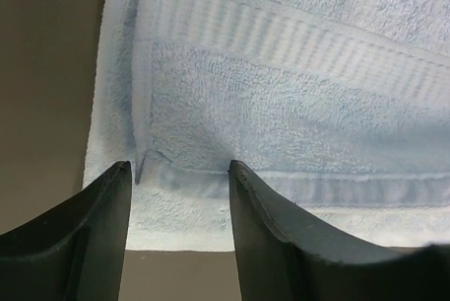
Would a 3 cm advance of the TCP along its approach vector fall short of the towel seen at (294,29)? yes
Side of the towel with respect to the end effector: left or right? right
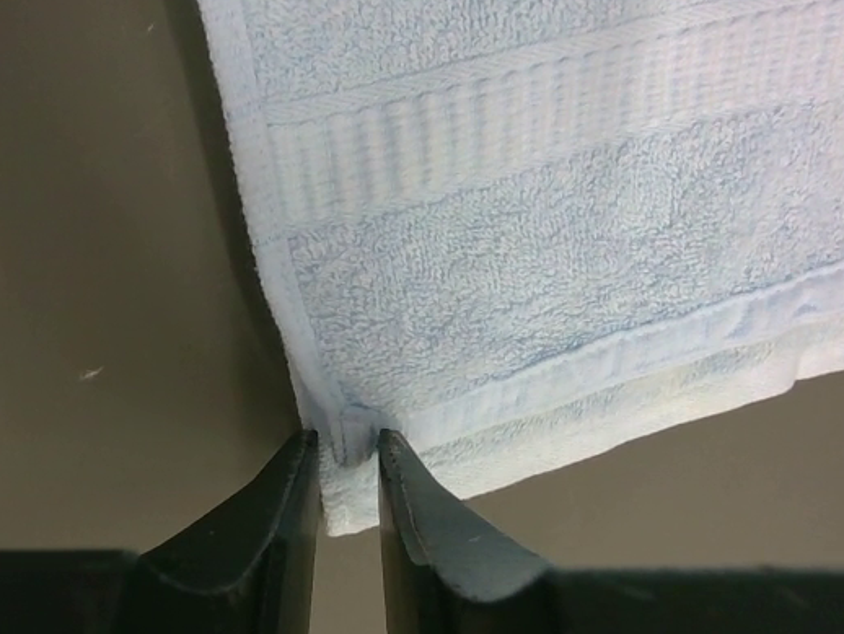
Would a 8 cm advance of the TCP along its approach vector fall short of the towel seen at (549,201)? no
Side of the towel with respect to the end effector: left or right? right
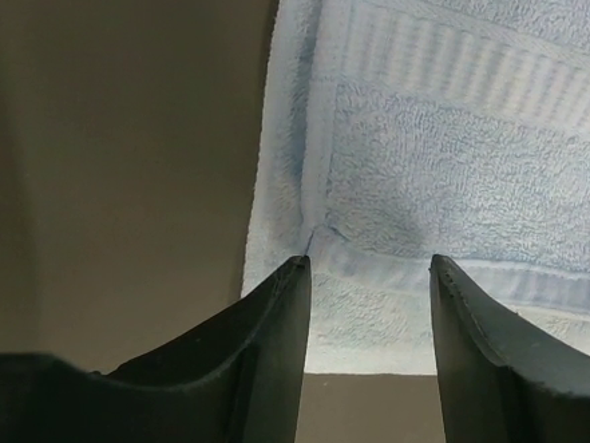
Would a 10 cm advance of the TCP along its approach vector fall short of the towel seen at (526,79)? no
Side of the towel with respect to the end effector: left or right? right
